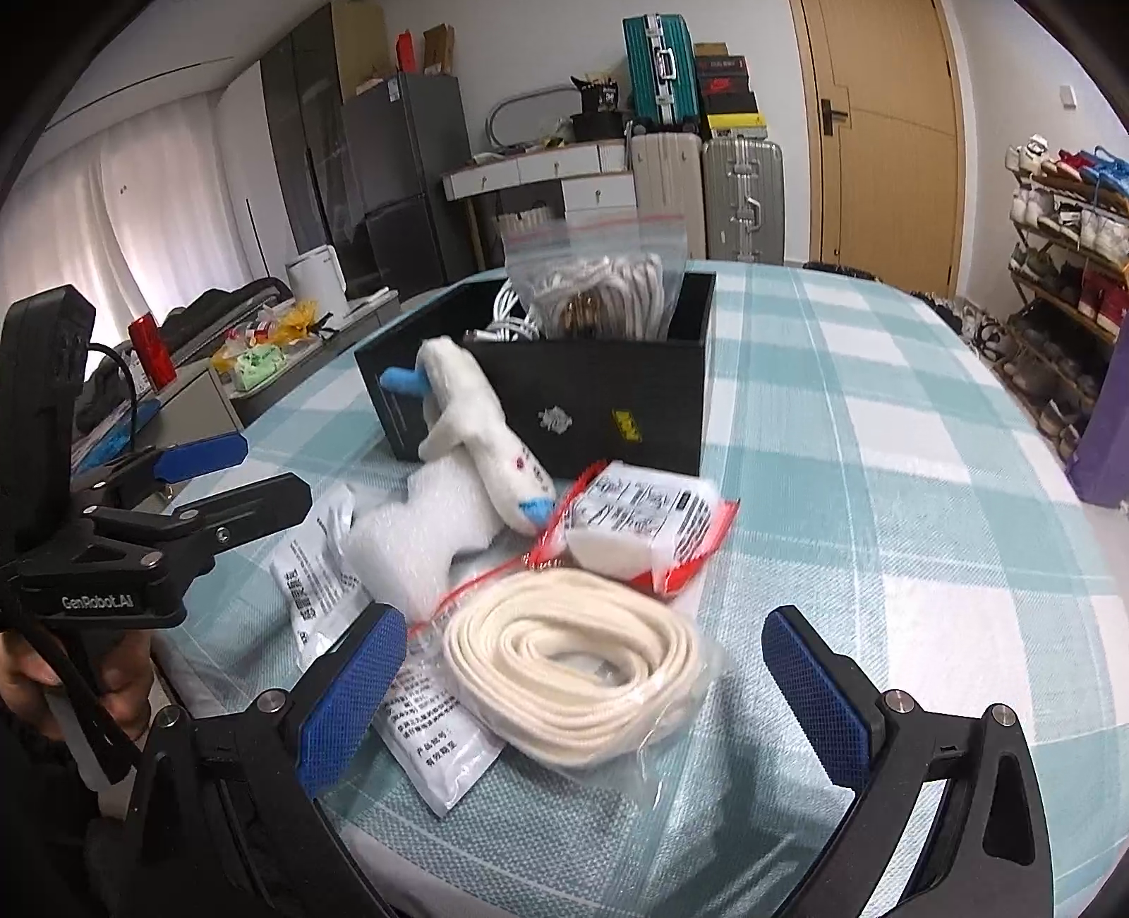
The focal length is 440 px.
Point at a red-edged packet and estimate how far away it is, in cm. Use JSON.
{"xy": [643, 523], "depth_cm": 14.9}
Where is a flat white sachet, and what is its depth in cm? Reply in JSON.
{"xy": [438, 742], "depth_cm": 10.5}
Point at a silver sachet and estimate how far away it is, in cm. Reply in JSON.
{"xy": [318, 587], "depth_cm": 17.2}
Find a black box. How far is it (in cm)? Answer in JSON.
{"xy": [607, 403], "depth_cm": 17.6}
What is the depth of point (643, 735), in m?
0.097
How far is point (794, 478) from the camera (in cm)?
19.6
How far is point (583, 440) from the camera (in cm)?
19.3
